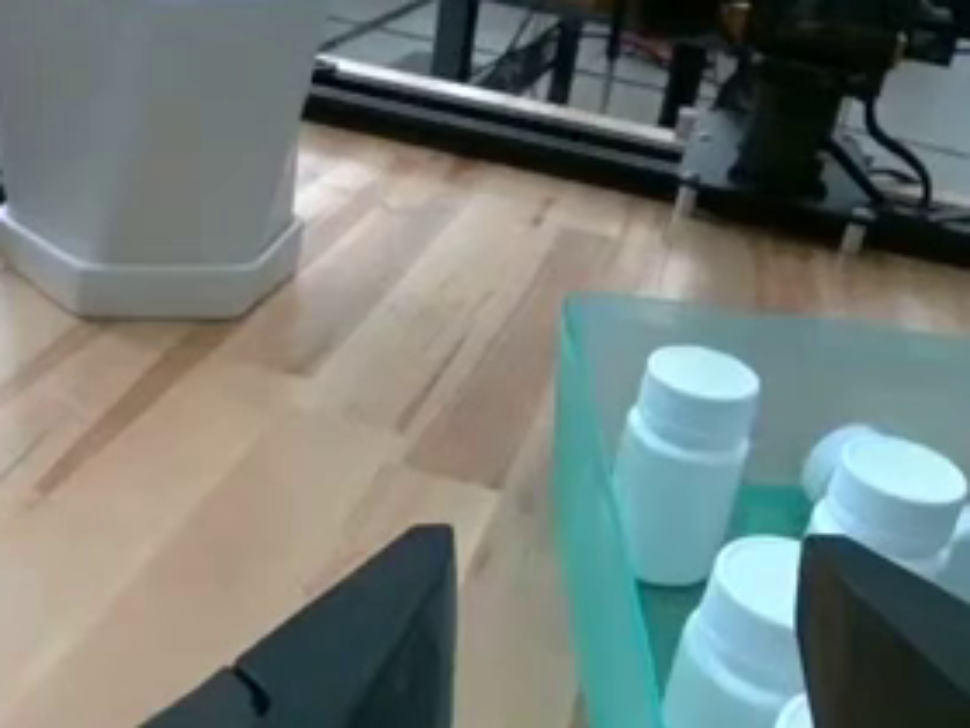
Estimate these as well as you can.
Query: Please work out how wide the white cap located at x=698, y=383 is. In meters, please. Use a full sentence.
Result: Measured across, the white cap located at x=698, y=383 comes to 0.036 meters.
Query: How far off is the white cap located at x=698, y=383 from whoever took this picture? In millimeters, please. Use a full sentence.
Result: From where the picture was taken, the white cap located at x=698, y=383 is about 347 millimeters away.
